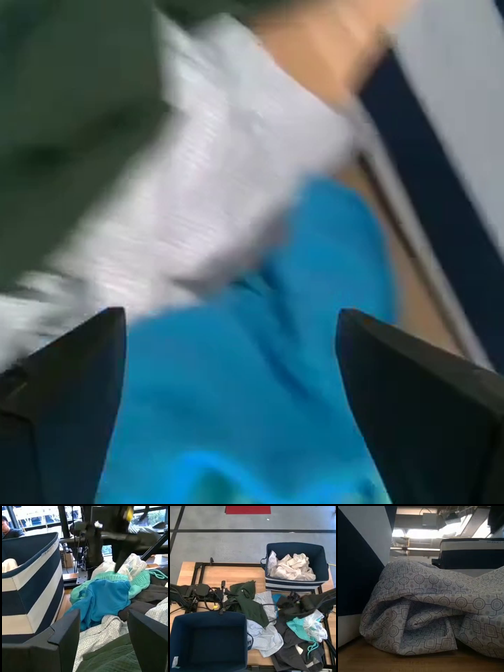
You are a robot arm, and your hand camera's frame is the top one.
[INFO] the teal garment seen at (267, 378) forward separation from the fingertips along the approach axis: 8.3 cm
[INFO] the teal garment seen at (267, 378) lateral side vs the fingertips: right
